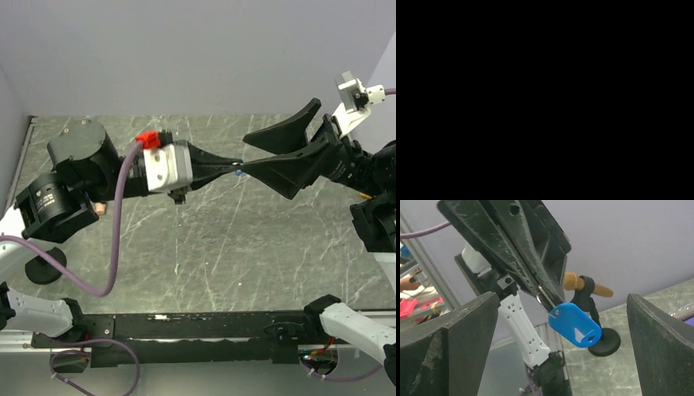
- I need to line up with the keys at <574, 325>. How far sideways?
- Right 0.008 m.
